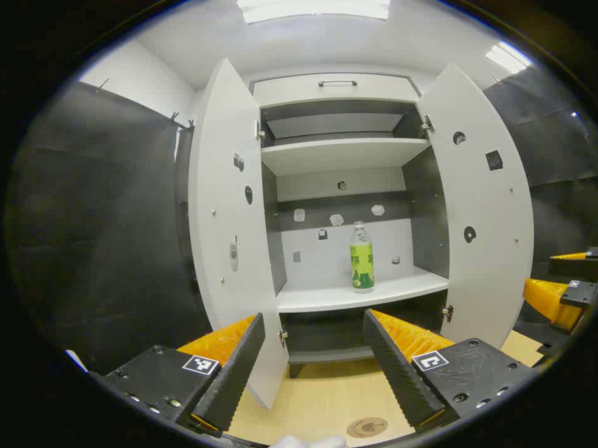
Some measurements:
Operator: So how far is the spot at <219, 159> from the handle near <336, 82>, in millimeters? Just the number.
Robot: 445
Operator: What's the range from the camera to the bottle near <361, 258>, in millimeters? Just the number.
Robot: 467
Operator: I'd like the distance from the camera to the handle near <336, 82>. Answer in millimeters. Just the number.
Robot: 418
Operator: For this image, determine the depth of the spot at <316, 327>. Answer in millimeters. Just the number.
Robot: 612
Operator: Let me know the depth of the spot at <248, 367>. Answer in millimeters. Just the number.
Robot: 94
Operator: Which of the spot at <341, 152> and the spot at <473, 203> is at the front, depth-wise?
Robot: spot at <473, 203>
Operator: Depth check: which is nearer the camera, the spot at <264, 344> or the spot at <219, 159>?
Robot: spot at <219, 159>
Operator: distance the bottle near <361, 258> and the spot at <473, 203>
Answer in millimeters. Just the number.
Robot: 306
